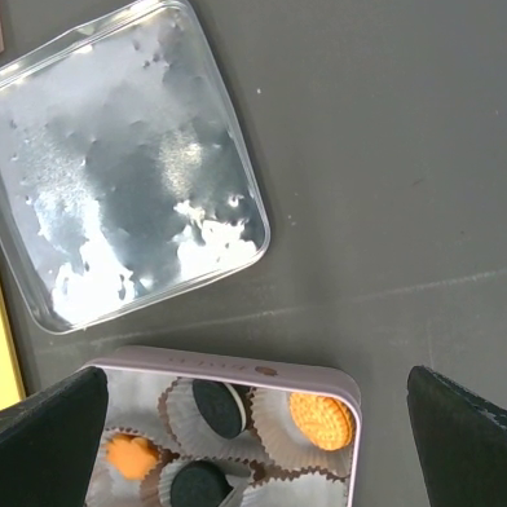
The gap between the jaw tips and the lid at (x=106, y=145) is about 26.3 cm.
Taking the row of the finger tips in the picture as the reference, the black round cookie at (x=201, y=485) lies below it.
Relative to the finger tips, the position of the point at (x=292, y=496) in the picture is lower.
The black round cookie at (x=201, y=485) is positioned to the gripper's left.
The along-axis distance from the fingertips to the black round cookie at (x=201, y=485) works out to 4.1 cm.
